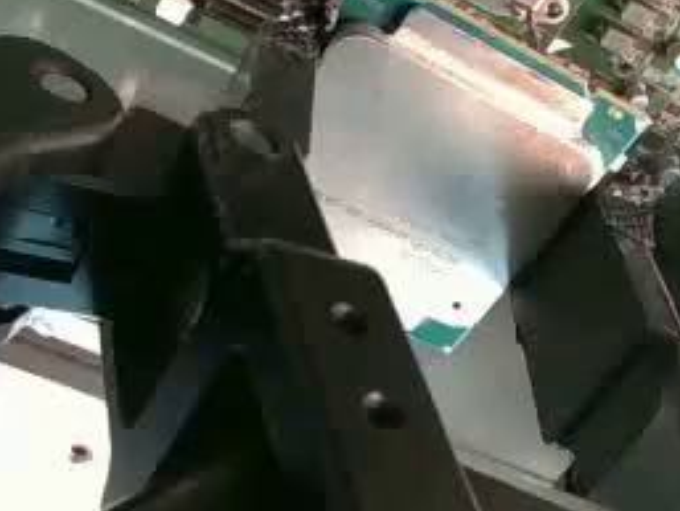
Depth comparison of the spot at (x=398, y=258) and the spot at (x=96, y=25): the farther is the spot at (x=96, y=25).
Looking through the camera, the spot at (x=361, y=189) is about 5.8 inches away.
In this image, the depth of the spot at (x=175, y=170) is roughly 4.4 inches.
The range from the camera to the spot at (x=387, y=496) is 2.8 inches.
